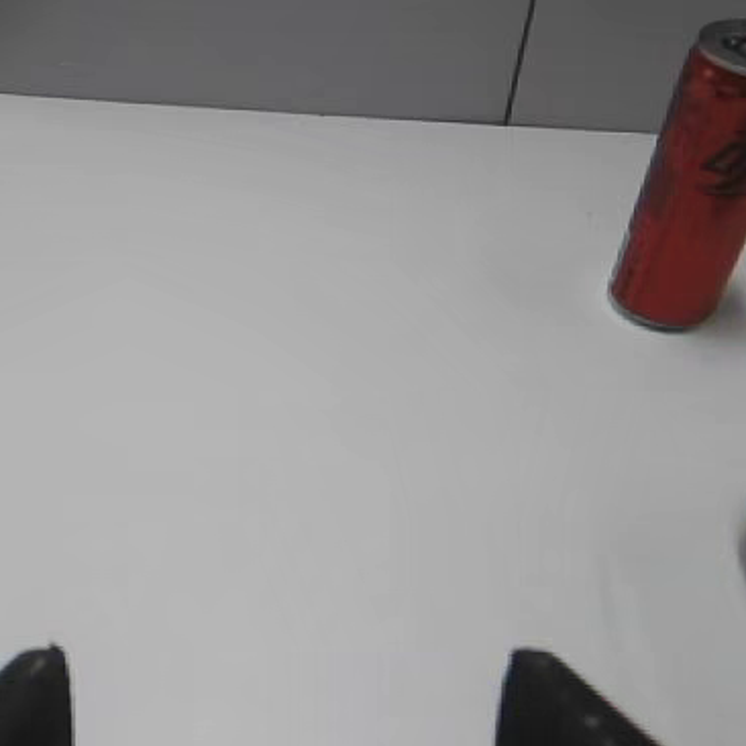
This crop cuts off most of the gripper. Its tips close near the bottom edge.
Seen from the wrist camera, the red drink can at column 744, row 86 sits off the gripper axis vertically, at 2.8 inches up.
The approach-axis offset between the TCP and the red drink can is 14.2 inches.
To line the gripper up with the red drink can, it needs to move 7.9 inches right.
